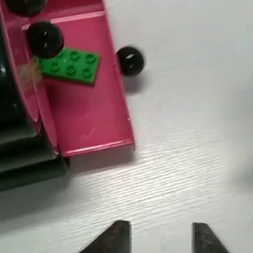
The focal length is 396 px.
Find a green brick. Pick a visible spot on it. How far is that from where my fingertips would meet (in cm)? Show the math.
Where the fingertips would meet: at (159, 231), depth ≈ 14.9 cm
Green brick: at (72, 64), depth ≈ 38.8 cm
Ahead = object depth - fingertip depth = 38.8 - 14.9 = 23.9 cm
Right of the fingertips ≈ -9.5 cm
Down from the fingertips ≈ -13.7 cm
Distance = sqrt(ahead^2 + right^2 + down^2) = sqrt(23.9^2 + (-9.5)^2 + (-13.7)^2) = 29.1 cm
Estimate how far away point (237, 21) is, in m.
0.44
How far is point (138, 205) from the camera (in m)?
0.40
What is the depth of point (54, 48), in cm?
32.1
